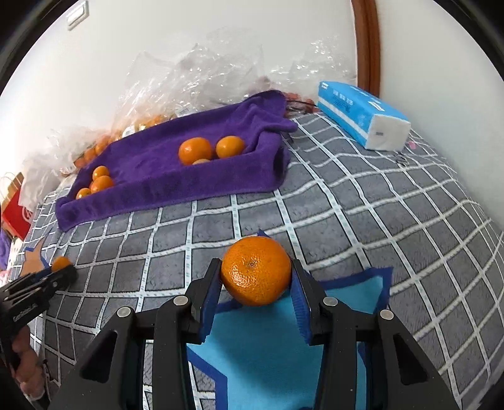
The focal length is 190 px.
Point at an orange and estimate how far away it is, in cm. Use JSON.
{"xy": [256, 264], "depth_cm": 10.1}
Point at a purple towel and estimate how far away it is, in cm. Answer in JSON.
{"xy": [144, 151], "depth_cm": 31.5}
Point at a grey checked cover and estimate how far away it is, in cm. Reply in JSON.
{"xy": [349, 209], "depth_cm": 15.3}
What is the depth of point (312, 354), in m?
0.09
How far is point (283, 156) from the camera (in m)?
0.20
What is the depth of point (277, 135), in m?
0.21
